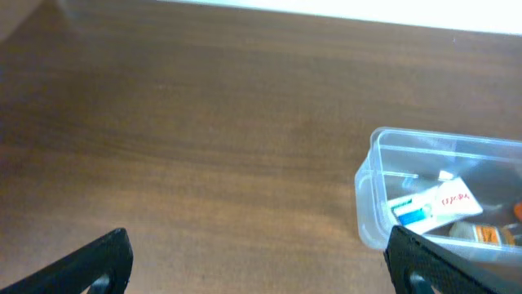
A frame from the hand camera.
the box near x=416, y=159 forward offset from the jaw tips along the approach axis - 9.7 in.
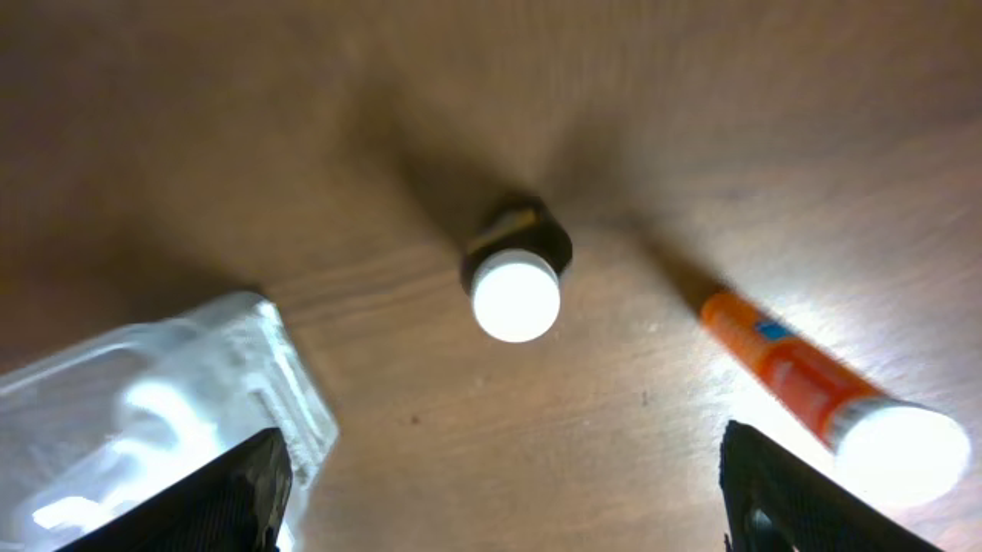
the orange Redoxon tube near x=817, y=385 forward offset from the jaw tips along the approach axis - 2.9 in.
